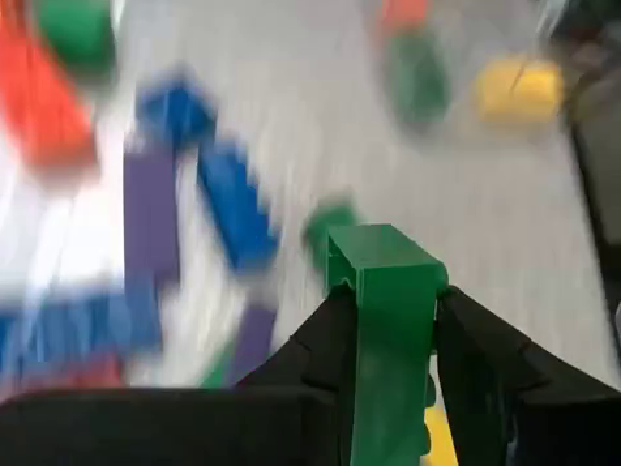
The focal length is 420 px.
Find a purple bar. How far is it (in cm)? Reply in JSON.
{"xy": [151, 248], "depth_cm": 20.5}
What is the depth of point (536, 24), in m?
0.439
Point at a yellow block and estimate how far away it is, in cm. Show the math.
Position in the image: (517, 92)
Edge pixels: (475, 89), (561, 89)
Size in the image = 561 - 475 = 86 px
Real size ≈ 6.8 cm
Distance = focal length × real size / size in the image = 420 × 6.8 / 86 = 33.2 cm
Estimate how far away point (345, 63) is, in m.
0.319
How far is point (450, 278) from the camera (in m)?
0.278
